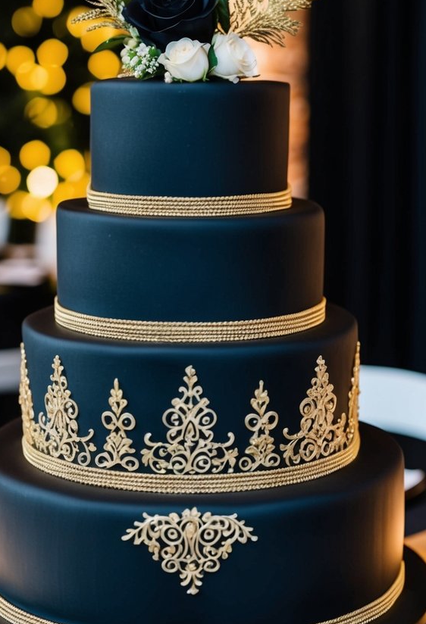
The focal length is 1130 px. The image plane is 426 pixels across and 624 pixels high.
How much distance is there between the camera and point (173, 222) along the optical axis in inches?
69.6

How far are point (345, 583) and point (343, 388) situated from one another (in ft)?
1.04

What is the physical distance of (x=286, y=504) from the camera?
1729 millimetres

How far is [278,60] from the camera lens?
17.5ft

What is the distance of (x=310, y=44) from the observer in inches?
181

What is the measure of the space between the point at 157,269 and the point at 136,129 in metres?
0.23

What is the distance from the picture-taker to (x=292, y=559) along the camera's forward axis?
5.73 feet

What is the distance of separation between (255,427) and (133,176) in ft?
1.47

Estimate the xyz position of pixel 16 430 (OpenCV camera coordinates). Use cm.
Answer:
(-37, 22, 212)

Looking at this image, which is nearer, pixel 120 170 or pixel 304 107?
pixel 120 170

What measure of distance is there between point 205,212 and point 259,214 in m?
0.10

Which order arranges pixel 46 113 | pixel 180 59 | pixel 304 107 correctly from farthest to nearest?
pixel 46 113 → pixel 304 107 → pixel 180 59

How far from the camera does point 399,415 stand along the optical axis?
3335 mm

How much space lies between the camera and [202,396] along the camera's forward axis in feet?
5.71

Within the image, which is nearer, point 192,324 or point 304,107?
point 192,324

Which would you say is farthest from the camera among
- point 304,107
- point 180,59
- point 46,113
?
point 46,113

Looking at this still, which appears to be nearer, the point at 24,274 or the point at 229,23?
the point at 229,23

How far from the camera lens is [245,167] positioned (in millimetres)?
1821

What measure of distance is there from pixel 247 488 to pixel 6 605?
1.47 ft

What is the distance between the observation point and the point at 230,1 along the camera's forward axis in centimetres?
191

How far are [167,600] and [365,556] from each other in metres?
0.34

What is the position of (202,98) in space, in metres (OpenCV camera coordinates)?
(-0.02, -0.34, 1.77)

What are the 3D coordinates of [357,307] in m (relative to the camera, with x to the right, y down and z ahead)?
(0.58, -0.02, 4.55)
